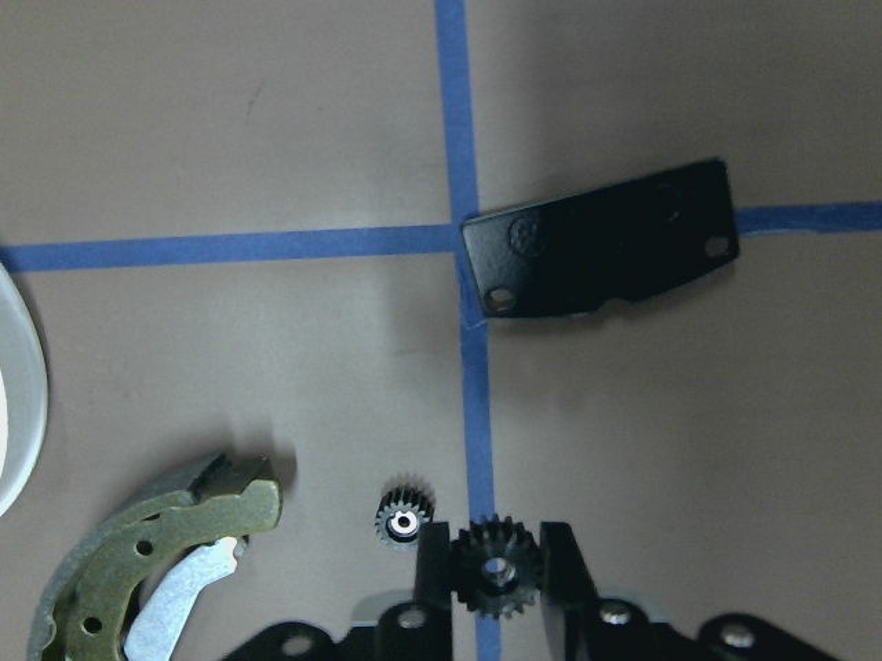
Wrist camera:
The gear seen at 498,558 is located 13 millimetres from the end effector's fingertips.
